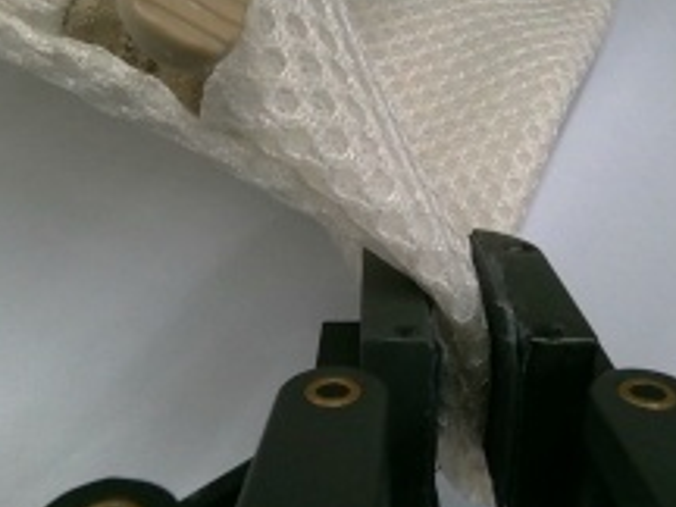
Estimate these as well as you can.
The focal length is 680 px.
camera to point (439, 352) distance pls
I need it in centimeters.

From the viewpoint of this photo, point (439, 352) is 8.4cm away.

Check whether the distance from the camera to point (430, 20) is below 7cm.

No.

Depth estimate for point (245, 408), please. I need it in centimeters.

The depth of point (245, 408) is 11.0cm.

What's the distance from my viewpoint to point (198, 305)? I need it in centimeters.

From the lens, point (198, 305) is about 11.5cm away.

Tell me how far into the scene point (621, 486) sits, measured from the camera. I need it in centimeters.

In camera coordinates, point (621, 486) has a depth of 6.0cm.

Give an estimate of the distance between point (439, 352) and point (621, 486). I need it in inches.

Point (439, 352) and point (621, 486) sit about 1.1in from each other.

